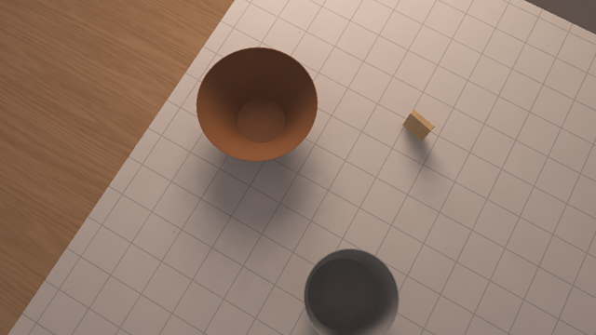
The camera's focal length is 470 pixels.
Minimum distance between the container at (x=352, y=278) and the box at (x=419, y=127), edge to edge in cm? 20.0
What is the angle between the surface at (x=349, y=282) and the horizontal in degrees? 0
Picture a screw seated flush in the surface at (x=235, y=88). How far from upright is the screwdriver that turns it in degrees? 57
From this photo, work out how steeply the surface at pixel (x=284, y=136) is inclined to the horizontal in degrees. 56
